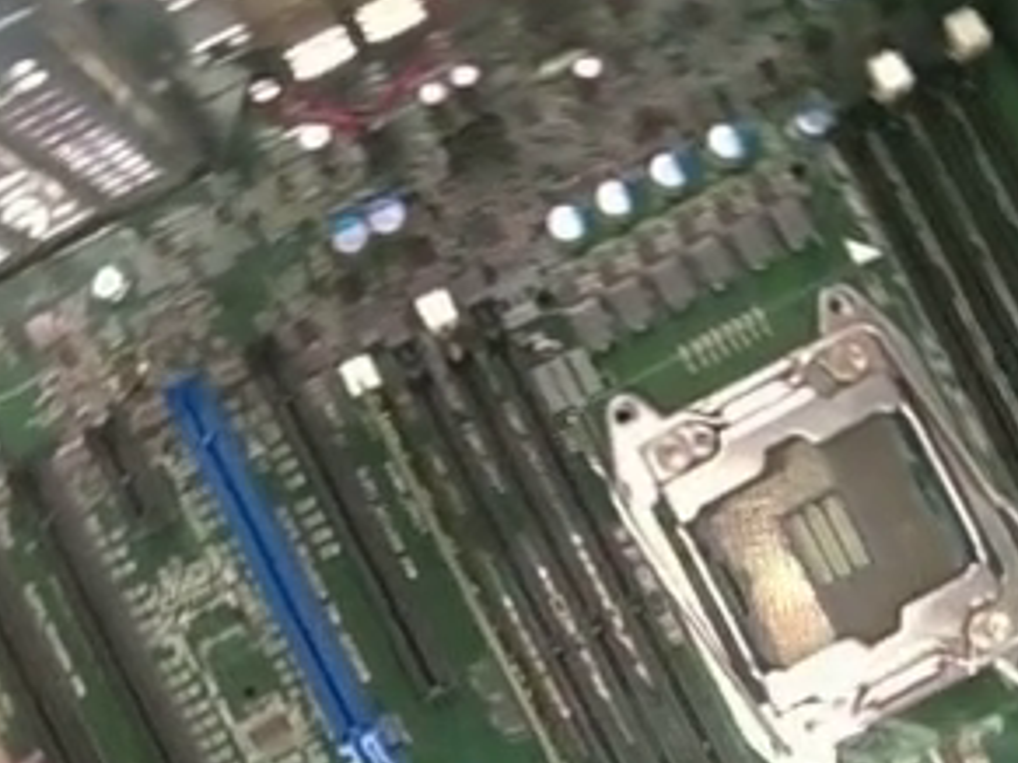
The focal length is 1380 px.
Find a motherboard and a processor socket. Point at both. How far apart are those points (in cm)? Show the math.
Motherboard: at (634, 477), depth ≈ 31.7 cm
Processor socket: at (830, 537), depth ≈ 31.8 cm
Offset in the image plane ≈ 4.7 cm
Depth offset = 31.8 - 31.7 = 0.1 cm
Total distance = √(offset in the image plane² + depth offset²) = √(4.7² + 0.1²) = 4.7 cm
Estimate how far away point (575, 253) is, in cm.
32.0
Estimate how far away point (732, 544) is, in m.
0.32
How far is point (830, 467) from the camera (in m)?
0.32
